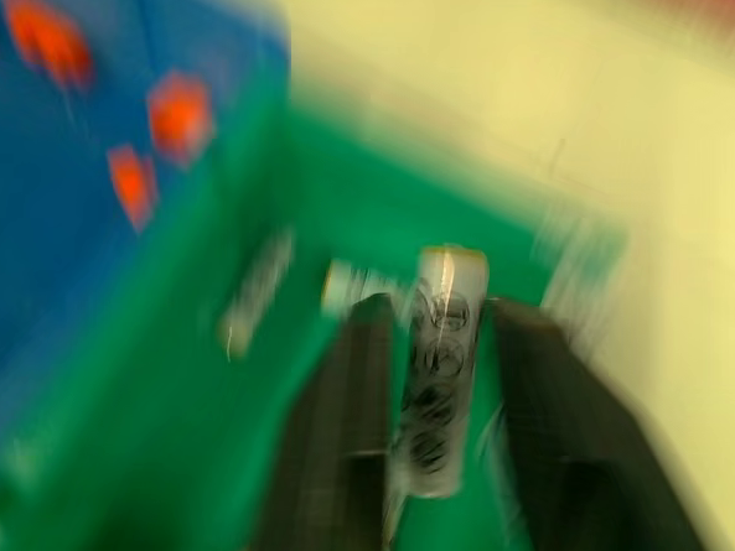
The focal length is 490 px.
### How much is the distance from the spot at (446, 425) to the spot at (27, 456) in cm? Leave out the unit.
9.5

### How far away does the spot at (86, 410) sit from the point where this was shot in cm? Leave out the unit.
11.7

### Depth to the spot at (218, 183), please. Use cm. Leave out the unit.
15.3

### I need the depth offset of the spot at (446, 425) relative to the spot at (614, 422), please. Use cm. Leave out the unit.
3.2

### how far is it the spot at (86, 410) to the spot at (435, 388)
Use cm. Leave out the unit.
8.5

### Camera distance of the spot at (506, 307) in cm? Leave out the unit.
8.7

